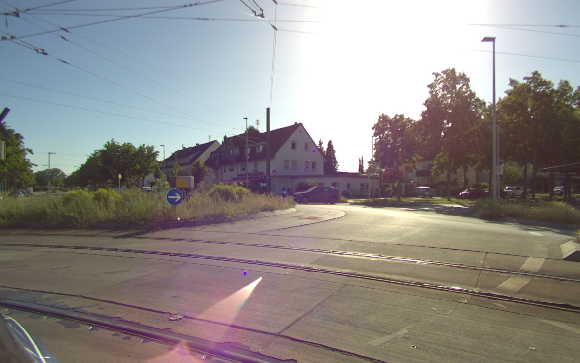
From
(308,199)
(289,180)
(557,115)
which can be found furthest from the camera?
(289,180)

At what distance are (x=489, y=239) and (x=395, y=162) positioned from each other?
1469 inches

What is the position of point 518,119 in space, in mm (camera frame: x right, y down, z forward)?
(22905, -6058, 32550)

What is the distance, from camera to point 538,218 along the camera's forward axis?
490 inches

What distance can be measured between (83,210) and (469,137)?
32797 mm

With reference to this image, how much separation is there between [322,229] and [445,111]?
92.3ft

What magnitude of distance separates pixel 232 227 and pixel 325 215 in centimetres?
464

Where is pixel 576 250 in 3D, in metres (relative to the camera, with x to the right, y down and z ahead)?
(5.49, 1.28, 6.21)

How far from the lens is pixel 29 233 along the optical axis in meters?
9.78

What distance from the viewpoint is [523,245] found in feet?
22.9

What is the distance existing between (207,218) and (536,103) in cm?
3690

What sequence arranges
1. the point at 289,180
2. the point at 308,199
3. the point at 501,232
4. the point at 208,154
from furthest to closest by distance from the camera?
the point at 208,154 > the point at 289,180 > the point at 308,199 > the point at 501,232

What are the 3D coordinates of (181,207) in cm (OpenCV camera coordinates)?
(-452, 104, 1346)

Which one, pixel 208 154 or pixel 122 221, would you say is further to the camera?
pixel 208 154

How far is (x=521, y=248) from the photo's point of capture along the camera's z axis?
22.1 ft

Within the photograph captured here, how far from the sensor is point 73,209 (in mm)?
12080

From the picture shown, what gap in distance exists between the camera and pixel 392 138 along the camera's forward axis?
40457 mm

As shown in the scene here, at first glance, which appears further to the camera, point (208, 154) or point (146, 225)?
point (208, 154)

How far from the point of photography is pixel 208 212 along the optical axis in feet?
39.4

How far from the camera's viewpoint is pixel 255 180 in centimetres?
4951

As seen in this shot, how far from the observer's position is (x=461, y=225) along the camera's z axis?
10.6 metres

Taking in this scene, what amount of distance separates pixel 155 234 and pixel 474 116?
32.3 meters

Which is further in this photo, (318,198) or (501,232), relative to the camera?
(318,198)
